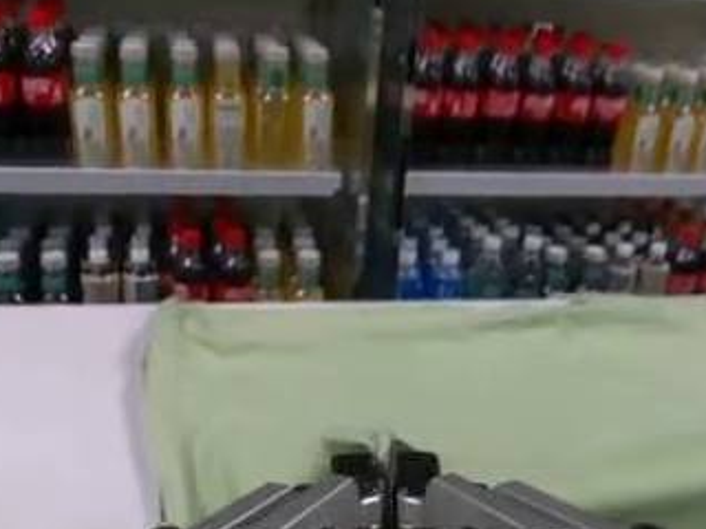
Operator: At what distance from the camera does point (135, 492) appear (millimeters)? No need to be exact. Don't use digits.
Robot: three hundred twenty-nine millimetres
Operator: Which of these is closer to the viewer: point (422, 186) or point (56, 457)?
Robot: point (56, 457)
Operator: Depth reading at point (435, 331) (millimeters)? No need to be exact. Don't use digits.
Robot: four hundred seventy-five millimetres
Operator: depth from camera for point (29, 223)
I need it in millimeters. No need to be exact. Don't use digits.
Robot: one thousand three hundred sixty-seven millimetres
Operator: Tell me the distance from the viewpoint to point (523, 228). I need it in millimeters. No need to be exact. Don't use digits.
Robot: one thousand five hundred forty-nine millimetres
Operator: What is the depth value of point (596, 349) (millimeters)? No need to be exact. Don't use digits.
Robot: four hundred forty-nine millimetres
